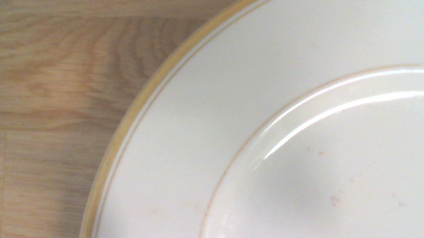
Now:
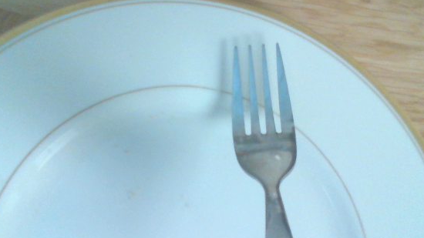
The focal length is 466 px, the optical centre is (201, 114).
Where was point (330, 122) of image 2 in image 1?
out of view
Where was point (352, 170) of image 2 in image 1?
out of view
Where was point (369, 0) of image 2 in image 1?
out of view
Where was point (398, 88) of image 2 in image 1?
out of view
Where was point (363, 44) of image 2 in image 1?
out of view
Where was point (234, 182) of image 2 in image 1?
out of view
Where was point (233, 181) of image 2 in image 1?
out of view
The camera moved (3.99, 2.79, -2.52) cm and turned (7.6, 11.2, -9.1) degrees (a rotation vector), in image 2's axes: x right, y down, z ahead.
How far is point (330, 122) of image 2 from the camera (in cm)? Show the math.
In image 1: out of view, so can't triangulate
Depth ~ 21.7 cm
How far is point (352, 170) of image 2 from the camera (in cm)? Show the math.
In image 1: out of view, so can't triangulate
Depth ~ 21.8 cm
